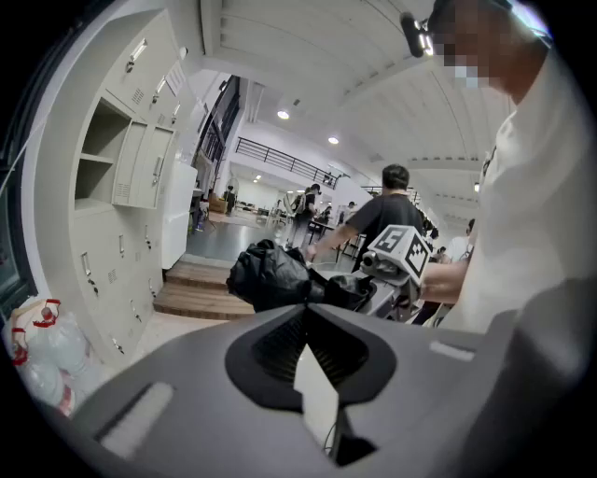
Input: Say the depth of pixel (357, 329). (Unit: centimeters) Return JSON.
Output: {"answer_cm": 6.6}
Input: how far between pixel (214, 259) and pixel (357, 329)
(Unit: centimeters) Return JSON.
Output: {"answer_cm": 194.4}
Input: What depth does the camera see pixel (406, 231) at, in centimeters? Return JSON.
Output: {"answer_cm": 19.7}
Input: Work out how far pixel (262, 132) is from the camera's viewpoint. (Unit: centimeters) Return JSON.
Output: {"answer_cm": 496.9}
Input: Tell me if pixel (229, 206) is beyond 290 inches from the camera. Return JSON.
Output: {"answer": false}
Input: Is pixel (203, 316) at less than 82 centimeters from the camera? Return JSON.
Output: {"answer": false}
